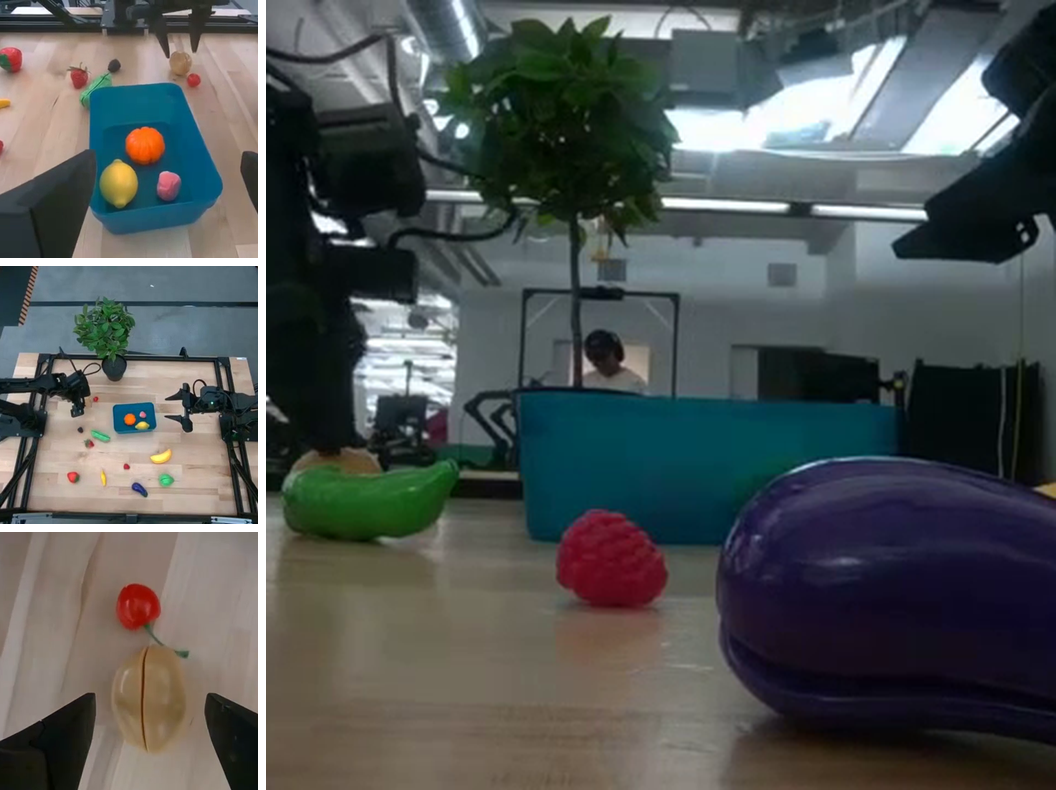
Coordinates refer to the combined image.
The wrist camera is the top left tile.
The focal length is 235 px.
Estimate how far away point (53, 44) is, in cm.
56.7
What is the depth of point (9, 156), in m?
0.32
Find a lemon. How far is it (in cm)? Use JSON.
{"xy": [118, 182], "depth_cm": 25.2}
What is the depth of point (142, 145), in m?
0.30
